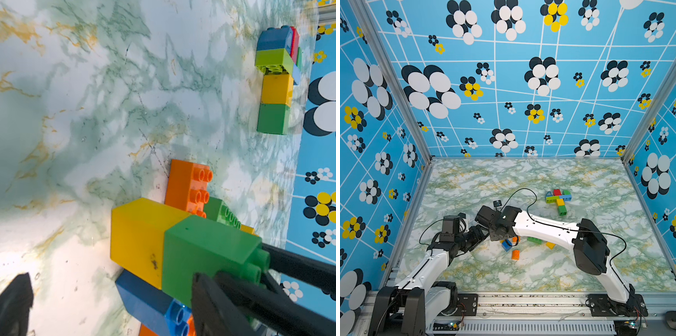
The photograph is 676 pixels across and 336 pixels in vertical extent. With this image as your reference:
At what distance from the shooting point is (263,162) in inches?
18.49

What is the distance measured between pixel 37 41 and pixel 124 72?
0.201 feet

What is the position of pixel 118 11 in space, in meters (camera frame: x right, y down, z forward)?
(-0.028, -0.085, 0.142)

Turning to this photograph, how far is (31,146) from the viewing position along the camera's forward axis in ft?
0.355

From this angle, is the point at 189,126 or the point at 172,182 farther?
the point at 189,126

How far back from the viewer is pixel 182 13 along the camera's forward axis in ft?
0.653

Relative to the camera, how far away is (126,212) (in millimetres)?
164

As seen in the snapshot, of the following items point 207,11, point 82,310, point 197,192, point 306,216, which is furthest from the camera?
point 306,216

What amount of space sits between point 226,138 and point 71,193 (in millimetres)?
217

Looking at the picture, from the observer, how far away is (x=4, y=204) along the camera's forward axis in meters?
0.102

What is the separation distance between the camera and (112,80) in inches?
5.76

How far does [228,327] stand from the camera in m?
0.077

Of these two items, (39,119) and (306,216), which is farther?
(306,216)

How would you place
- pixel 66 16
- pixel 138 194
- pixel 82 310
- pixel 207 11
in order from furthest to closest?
pixel 207 11 > pixel 138 194 > pixel 82 310 > pixel 66 16

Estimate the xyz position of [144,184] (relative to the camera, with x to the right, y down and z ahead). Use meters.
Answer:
(-0.018, 0.010, 0.192)

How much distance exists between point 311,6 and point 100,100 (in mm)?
693

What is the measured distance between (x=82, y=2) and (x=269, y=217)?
0.519 m

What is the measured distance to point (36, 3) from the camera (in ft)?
0.322

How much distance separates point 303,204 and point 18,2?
2.756 ft

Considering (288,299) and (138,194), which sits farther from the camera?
(138,194)

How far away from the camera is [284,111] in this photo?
1.298ft

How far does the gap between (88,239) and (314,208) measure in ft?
2.531

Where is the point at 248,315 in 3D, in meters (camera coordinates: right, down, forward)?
(0.030, 0.055, 0.122)
